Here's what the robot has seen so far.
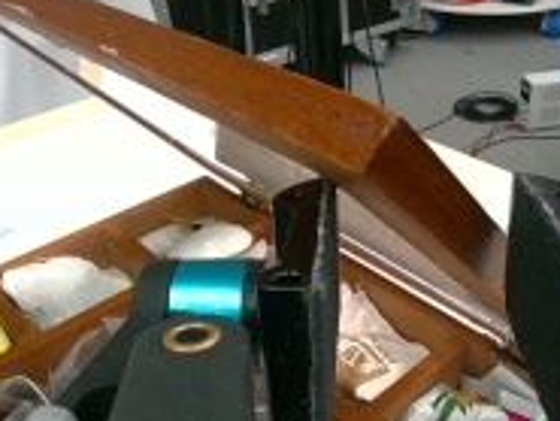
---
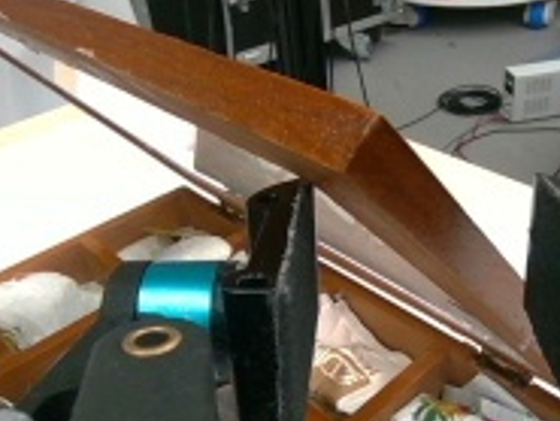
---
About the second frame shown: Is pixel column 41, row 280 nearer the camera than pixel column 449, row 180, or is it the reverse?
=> pixel column 41, row 280
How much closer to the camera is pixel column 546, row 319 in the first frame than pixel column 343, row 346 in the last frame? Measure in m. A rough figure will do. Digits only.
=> 0.18
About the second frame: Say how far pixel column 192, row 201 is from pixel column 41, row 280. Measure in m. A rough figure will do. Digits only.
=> 0.09
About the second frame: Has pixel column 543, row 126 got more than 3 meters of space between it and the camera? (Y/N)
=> N
